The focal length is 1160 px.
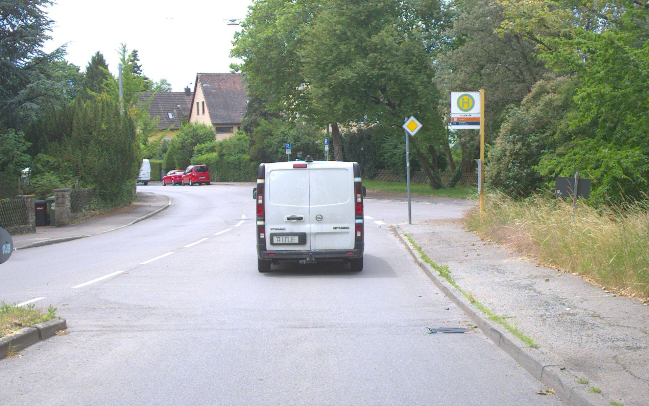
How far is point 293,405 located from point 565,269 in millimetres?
10521

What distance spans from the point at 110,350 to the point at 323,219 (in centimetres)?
838

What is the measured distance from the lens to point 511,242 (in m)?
23.5

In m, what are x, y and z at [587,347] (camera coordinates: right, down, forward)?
(2.24, 1.24, 9.78)

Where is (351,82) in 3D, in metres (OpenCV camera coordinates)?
(1.43, -5.74, 57.62)

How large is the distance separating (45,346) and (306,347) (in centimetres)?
254

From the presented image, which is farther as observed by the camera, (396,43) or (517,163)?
(396,43)

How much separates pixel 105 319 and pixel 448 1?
4557 centimetres

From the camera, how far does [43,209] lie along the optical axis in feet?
121

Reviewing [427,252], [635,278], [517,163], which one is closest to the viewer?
[635,278]

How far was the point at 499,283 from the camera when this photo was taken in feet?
52.9

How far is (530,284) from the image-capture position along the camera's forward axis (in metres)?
15.9

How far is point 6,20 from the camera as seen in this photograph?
4652 centimetres

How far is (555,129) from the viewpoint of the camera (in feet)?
95.0

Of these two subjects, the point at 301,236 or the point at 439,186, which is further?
the point at 439,186

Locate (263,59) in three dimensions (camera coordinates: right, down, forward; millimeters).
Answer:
(-3759, -8927, 74541)

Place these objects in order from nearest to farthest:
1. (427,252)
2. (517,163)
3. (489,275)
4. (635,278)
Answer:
1. (635,278)
2. (489,275)
3. (427,252)
4. (517,163)

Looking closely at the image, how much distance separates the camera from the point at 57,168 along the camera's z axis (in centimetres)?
4489

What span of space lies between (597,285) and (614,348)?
5.81m

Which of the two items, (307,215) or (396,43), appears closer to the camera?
(307,215)

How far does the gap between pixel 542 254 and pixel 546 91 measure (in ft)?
35.8

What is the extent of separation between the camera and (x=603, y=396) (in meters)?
7.64

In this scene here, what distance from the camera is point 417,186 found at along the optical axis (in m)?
61.3
